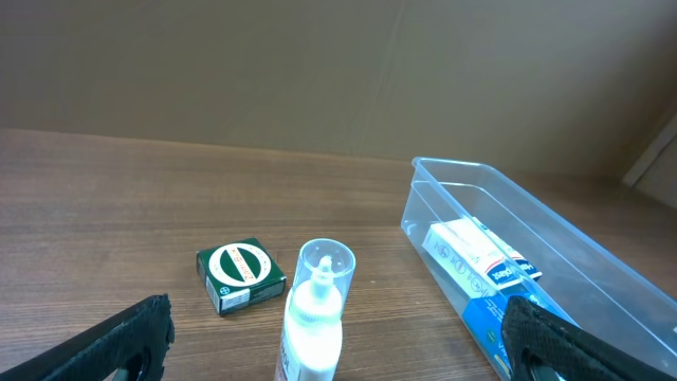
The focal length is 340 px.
Operator: the green box @ 243,278, width
Robot: Maybe 2.5 inches.
Operator: What is the distance between the container @ 617,306 and the bottle @ 325,266, measured point to point?
Robot: 11.8 inches or so.
Operator: If I'm looking through this camera, how far away is the green box @ 243,278?
Robot: Roughly 12.1 inches.
Operator: Which one is more in the foreground, the container @ 617,306 or the bottle @ 325,266?
Robot: The bottle.
